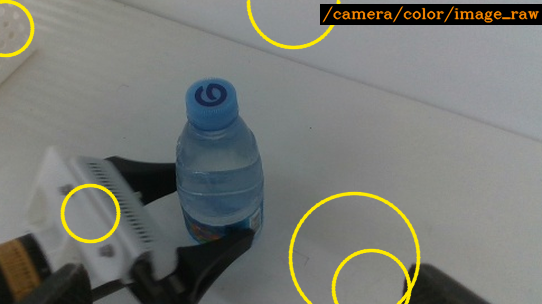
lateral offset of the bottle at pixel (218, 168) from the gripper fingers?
left: 0.7 cm
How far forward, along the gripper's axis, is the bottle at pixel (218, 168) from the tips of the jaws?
20.1 cm
